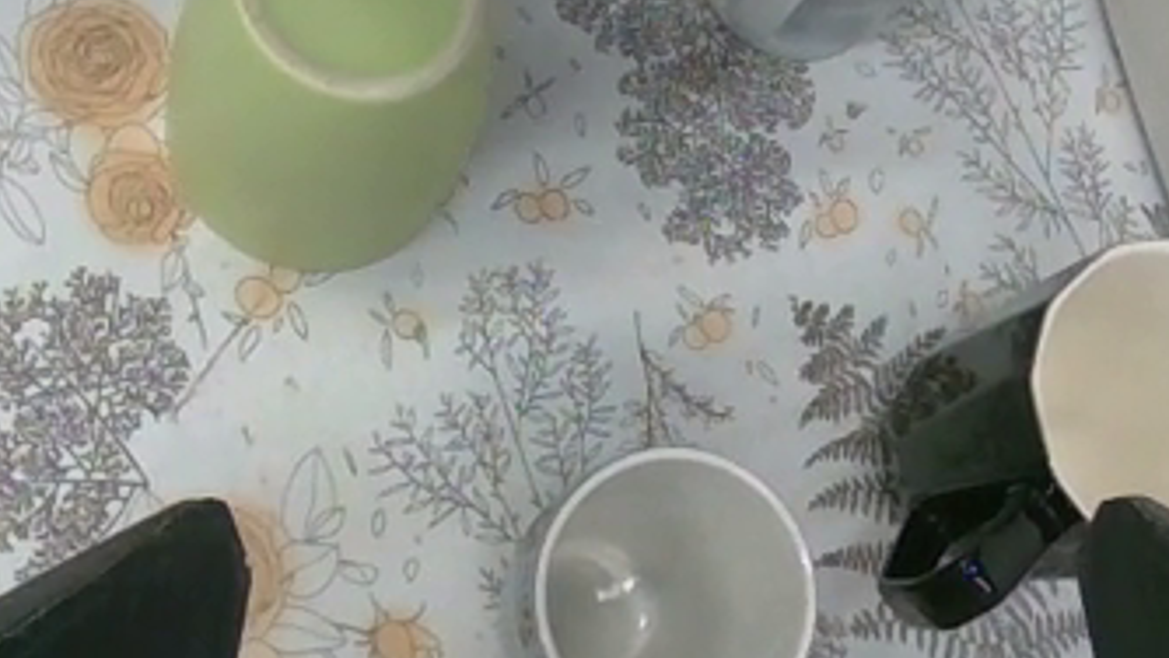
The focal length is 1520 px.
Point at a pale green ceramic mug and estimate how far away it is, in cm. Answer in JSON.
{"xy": [330, 47], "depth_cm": 33.8}
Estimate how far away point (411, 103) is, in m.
0.347
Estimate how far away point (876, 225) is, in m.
0.492
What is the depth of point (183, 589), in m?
0.132
